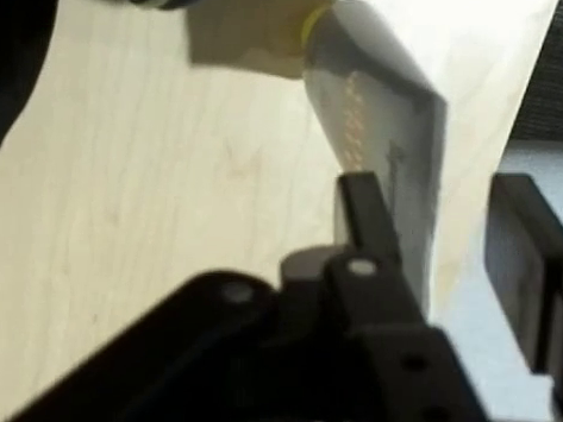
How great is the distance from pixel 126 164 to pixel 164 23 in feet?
0.17

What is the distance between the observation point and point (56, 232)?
0.31 metres

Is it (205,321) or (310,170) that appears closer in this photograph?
(205,321)

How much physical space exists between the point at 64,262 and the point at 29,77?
95 mm

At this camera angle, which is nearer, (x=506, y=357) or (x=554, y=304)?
(x=554, y=304)

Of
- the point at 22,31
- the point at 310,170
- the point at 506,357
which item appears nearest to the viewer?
the point at 22,31

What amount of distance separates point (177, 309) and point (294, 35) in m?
0.18

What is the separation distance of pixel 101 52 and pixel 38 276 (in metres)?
0.09

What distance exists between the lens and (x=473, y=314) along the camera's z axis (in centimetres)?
71.7

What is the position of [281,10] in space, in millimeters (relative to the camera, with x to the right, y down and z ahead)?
(0, -65, 280)

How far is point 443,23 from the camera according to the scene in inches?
11.37

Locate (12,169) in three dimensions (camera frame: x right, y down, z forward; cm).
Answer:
(-9.1, -1.4, 29.5)

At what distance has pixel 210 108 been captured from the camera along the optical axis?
293 mm

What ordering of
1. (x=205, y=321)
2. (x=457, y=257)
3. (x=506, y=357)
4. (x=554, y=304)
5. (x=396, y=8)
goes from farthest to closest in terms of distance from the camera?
(x=506, y=357) → (x=457, y=257) → (x=396, y=8) → (x=554, y=304) → (x=205, y=321)

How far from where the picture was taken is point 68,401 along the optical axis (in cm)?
10.0

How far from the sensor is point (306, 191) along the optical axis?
1.027 feet

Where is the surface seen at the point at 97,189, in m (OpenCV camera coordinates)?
(-0.064, -0.008, 0.303)

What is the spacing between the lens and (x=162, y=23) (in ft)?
0.91

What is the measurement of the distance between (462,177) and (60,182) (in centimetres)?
14.3

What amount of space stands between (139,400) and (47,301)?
0.23 metres

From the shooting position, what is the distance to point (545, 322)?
0.485ft

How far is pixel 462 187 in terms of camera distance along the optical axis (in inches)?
12.62

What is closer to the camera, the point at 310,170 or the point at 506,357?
the point at 310,170
